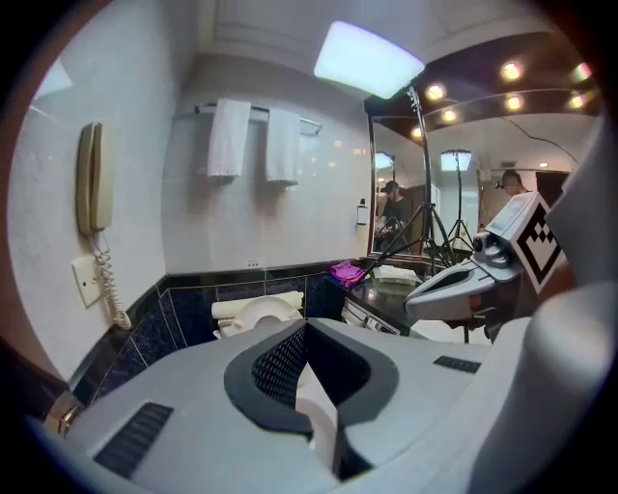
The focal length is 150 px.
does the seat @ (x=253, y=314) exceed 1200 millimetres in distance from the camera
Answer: no
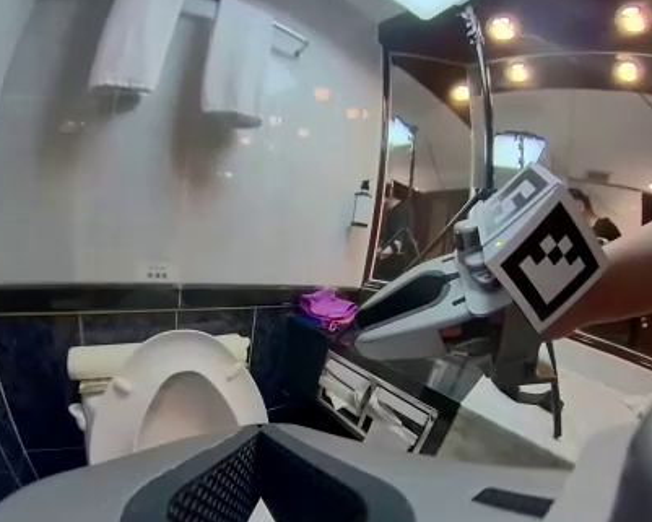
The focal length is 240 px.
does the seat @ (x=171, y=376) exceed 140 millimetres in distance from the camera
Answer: yes
